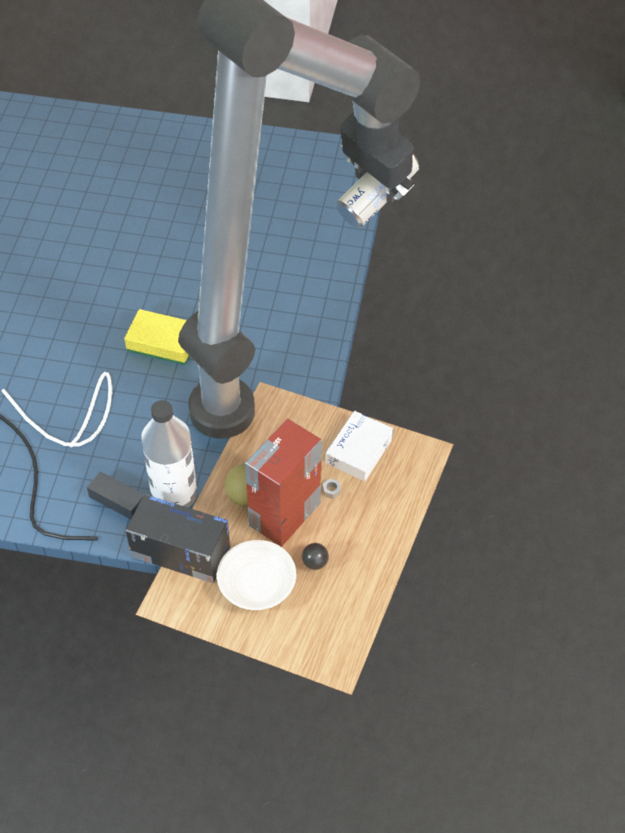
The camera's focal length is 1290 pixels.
The nut @ (x=332, y=484) — depth? Use a full sentence.
The z-distance from the camera to the nut @ (x=332, y=484) is 1.97 meters.
Find the distance between the sponge @ (x=156, y=337) and the camera. Use a full sentence.
From where the picture was taken, the sponge @ (x=156, y=337) is about 2.10 meters away.
Report the depth value at the point at (x=211, y=404). Use a full sentence.
Looking through the camera, the point at (x=211, y=404) is about 1.99 meters away.
Please report the distance between the lens and the bottle @ (x=169, y=456). Use a full sentence.
In camera coordinates, the bottle @ (x=169, y=456) has a depth of 1.83 meters.
Am I right that the point at (x=198, y=421) is closer to the camera than the point at (x=295, y=23), or not? (yes/no)
no
What distance is the box @ (x=284, y=481) from the camera at? Use a full sentence.
The camera sees the box @ (x=284, y=481) at a depth of 1.78 meters.
Of the point at (x=382, y=451) and the point at (x=269, y=61), which one is farther from the camera? Use a full sentence.
Depth comparison of the point at (x=269, y=61) and the point at (x=382, y=451): the farther is the point at (x=382, y=451).
